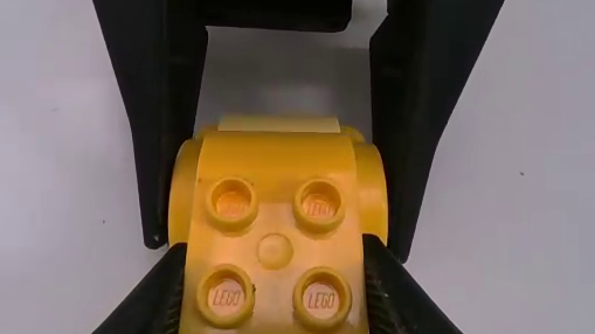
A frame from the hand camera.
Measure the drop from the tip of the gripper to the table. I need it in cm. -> approx. 3.8 centimeters
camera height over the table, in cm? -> approx. 13.7 centimeters
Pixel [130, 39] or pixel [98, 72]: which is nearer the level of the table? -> pixel [98, 72]
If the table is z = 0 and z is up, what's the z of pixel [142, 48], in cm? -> approx. 5.2 centimeters
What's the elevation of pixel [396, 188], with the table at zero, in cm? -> approx. 2.9 centimeters
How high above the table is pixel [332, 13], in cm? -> approx. 2.7 centimeters
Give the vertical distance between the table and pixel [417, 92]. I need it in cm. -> approx. 4.7 centimeters
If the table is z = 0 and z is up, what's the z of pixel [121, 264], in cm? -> approx. 0.0 centimeters
